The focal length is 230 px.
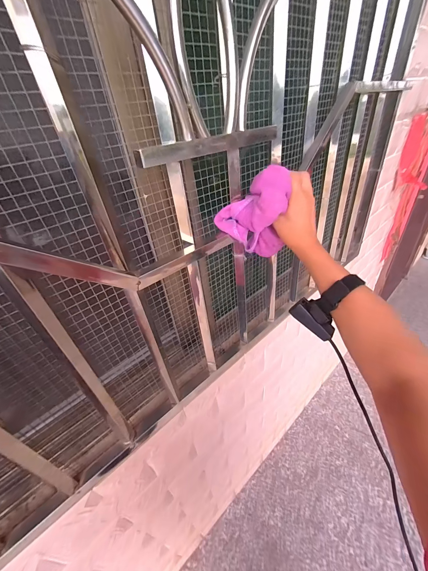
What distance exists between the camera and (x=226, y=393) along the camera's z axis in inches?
25.05

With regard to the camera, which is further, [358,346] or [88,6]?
[358,346]

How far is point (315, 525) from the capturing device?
41.10 inches

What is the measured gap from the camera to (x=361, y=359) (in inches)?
11.67

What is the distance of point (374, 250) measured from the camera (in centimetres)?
116.9

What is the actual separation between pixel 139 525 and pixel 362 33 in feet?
4.226

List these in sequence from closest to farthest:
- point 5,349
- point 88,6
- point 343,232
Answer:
point 88,6
point 5,349
point 343,232

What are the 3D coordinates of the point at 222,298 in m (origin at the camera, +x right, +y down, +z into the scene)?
(0.020, 0.028, 0.519)

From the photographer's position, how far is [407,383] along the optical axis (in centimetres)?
24.1

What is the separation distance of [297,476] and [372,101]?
1.570m

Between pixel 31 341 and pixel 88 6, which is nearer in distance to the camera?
pixel 88 6

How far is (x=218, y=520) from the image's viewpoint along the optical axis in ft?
3.560

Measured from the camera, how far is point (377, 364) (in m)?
0.273

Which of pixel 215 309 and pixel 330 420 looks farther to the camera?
pixel 330 420

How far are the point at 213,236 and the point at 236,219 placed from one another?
0.054 metres

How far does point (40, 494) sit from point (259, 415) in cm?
72.4

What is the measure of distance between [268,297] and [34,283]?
52.9cm

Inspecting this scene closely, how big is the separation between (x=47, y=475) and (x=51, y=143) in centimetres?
47.6

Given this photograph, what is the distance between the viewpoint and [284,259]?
25.31 inches

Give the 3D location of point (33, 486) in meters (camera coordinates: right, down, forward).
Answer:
(-0.336, 0.374, 0.430)

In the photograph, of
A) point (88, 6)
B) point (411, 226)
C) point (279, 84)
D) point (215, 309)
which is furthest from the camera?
point (411, 226)

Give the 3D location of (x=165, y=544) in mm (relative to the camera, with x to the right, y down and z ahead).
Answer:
(-164, 877, 783)

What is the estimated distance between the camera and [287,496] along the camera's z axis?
1129 mm
